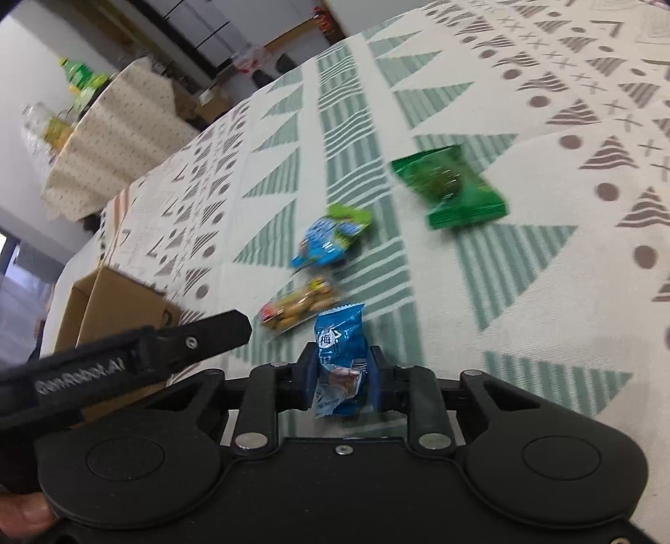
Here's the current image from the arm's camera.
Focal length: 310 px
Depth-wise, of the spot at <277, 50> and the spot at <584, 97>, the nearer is the spot at <584, 97>.
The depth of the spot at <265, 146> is 350 millimeters.
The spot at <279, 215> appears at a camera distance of 270 millimeters.
